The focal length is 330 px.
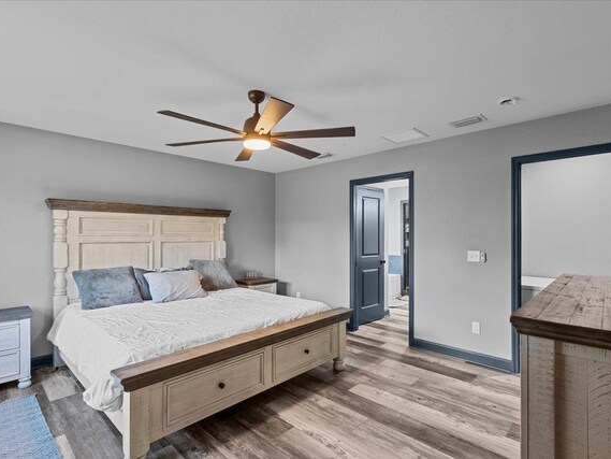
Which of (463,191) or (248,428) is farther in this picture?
(463,191)

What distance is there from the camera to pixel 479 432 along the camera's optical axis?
2377mm

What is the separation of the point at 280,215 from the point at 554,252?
3.97 m

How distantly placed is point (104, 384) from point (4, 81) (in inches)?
89.8

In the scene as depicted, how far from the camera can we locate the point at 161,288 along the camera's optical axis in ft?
11.8

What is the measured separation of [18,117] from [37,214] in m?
0.97

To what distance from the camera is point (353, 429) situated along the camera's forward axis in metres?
2.41

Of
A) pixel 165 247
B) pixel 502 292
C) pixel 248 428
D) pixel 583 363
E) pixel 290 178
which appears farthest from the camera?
pixel 290 178

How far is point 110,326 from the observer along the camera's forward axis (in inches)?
103

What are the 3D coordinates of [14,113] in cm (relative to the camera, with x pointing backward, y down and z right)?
(-300, -106, -266)

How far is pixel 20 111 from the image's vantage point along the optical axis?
2.95 meters

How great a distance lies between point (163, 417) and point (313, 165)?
4009mm

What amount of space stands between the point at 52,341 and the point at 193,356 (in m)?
2.13

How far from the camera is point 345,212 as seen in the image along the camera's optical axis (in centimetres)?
495

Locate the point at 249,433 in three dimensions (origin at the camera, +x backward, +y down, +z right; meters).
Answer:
(-2.36, 1.44, -0.40)

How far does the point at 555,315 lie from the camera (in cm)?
86

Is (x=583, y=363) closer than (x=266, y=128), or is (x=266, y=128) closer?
(x=583, y=363)

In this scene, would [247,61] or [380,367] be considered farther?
[380,367]

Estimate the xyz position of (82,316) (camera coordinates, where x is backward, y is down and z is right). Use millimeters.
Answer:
(-2941, 776, -1995)

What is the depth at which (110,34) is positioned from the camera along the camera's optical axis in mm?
1866

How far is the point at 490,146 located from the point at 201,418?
367cm

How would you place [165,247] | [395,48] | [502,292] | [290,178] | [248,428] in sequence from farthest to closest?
[290,178]
[165,247]
[502,292]
[248,428]
[395,48]

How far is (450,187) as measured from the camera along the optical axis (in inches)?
153
